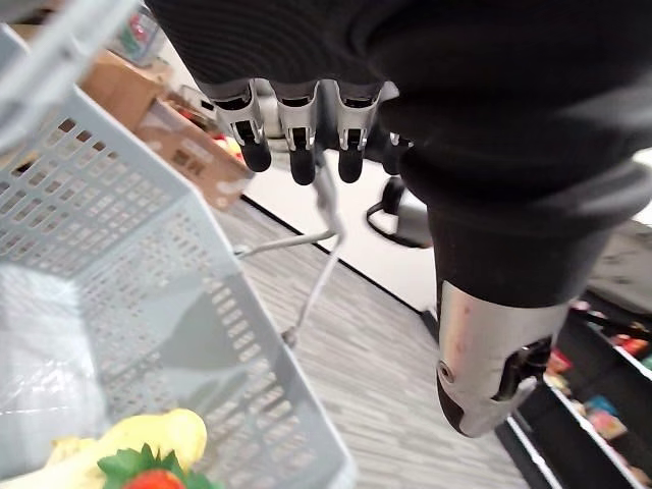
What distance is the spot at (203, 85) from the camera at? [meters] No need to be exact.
0.13 meters.
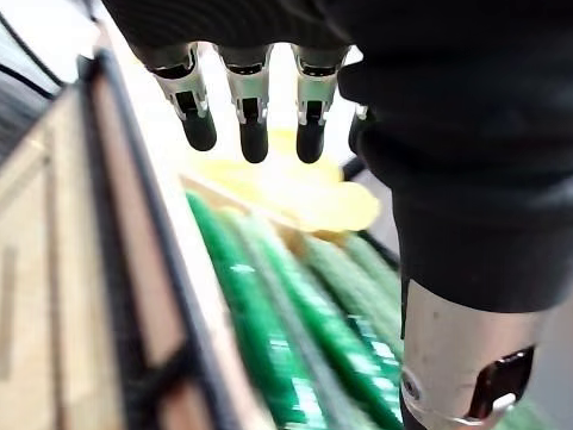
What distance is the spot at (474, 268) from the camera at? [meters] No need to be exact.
0.06 meters.
